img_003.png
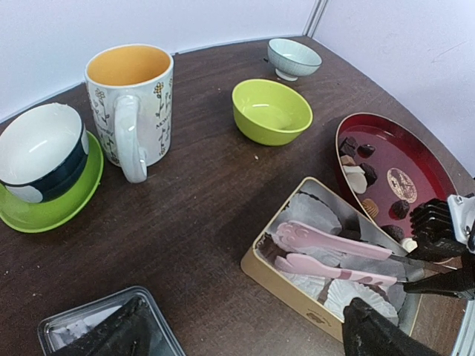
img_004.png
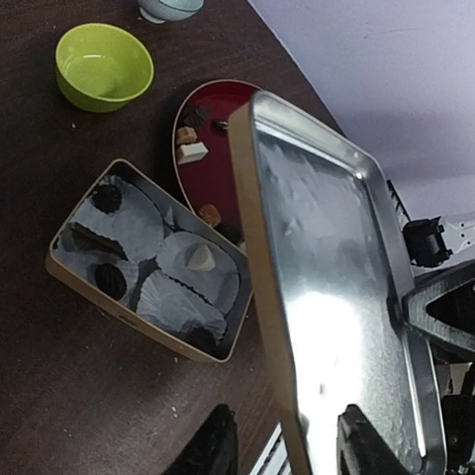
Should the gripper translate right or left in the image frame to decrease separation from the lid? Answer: Right.
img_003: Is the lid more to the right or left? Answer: Left.
